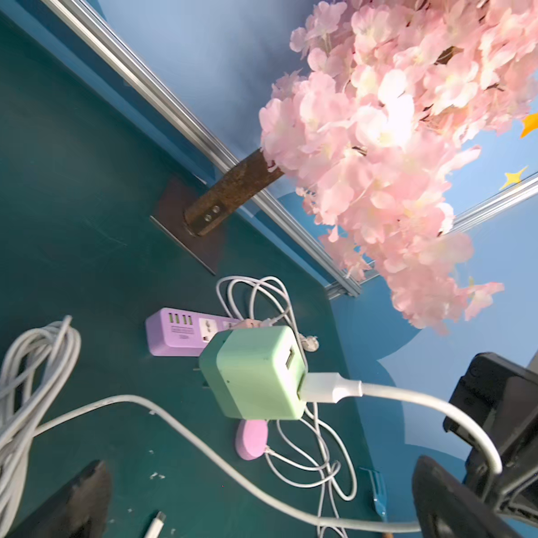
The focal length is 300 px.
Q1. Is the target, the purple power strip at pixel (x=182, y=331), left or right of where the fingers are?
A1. left

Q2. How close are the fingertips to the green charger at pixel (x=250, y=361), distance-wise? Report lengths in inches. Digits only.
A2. 1.7

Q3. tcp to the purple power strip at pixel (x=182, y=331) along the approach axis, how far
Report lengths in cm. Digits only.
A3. 24.7

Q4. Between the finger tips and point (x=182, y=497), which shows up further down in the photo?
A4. point (x=182, y=497)

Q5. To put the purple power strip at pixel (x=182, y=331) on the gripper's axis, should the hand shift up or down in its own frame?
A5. down

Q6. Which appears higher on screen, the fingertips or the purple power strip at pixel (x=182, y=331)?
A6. the purple power strip at pixel (x=182, y=331)

